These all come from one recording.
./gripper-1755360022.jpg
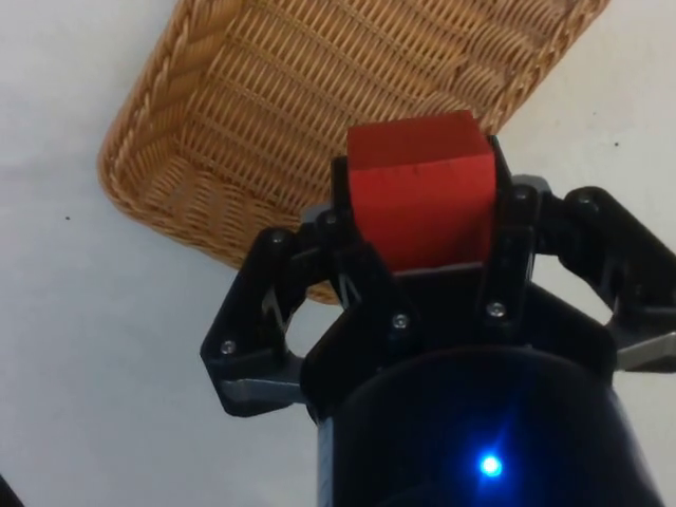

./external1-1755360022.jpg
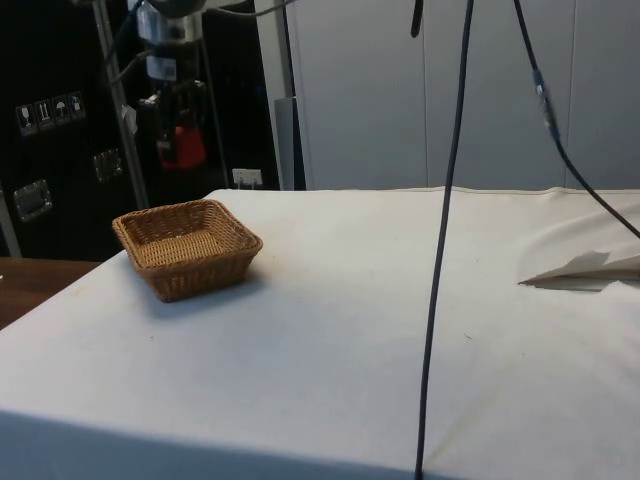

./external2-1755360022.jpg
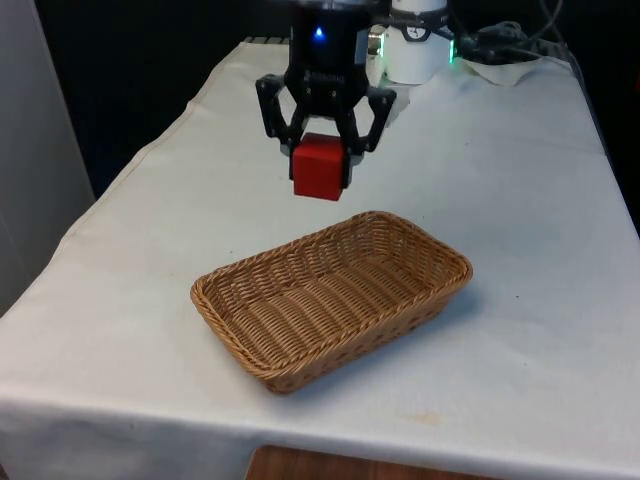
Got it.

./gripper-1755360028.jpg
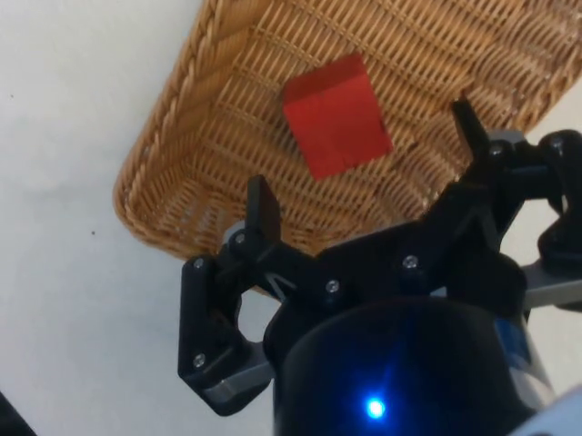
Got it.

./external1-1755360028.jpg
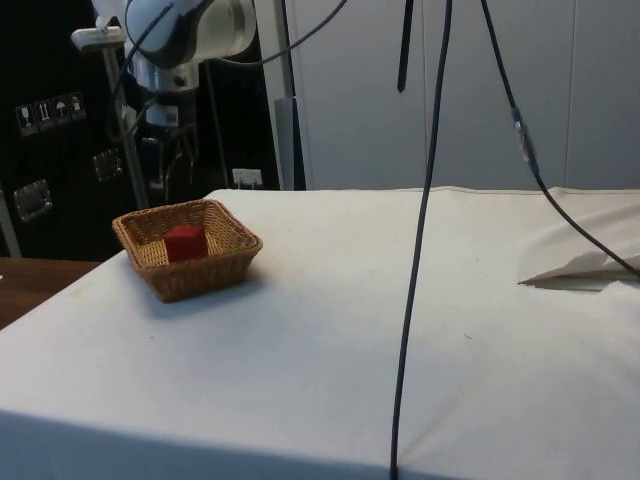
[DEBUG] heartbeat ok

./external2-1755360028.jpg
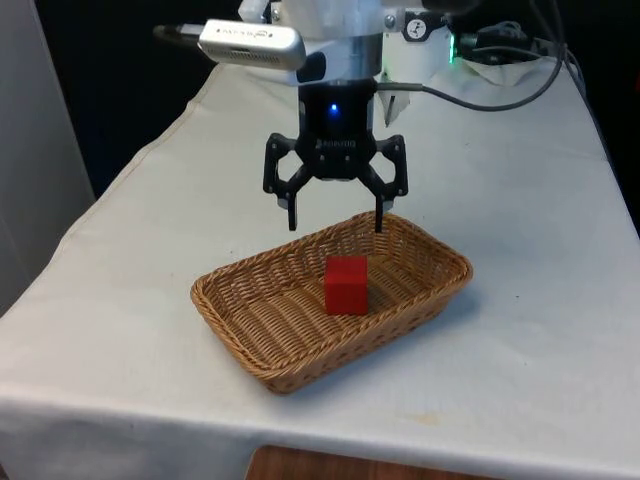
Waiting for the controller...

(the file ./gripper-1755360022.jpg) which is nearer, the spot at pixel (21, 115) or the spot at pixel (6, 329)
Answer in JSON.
{"estimate": "spot at pixel (21, 115)"}
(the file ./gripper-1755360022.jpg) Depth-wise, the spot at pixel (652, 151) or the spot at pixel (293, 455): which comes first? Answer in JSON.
{"estimate": "spot at pixel (652, 151)"}
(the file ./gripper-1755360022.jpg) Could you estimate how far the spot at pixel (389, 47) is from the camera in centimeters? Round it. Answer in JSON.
{"estimate_cm": 40}
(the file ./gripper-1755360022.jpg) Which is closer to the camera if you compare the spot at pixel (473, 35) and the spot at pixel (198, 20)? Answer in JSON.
{"estimate": "spot at pixel (198, 20)"}
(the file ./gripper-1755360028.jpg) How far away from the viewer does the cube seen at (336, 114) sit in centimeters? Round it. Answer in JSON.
{"estimate_cm": 30}
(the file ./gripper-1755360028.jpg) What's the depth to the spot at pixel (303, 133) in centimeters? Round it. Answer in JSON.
{"estimate_cm": 31}
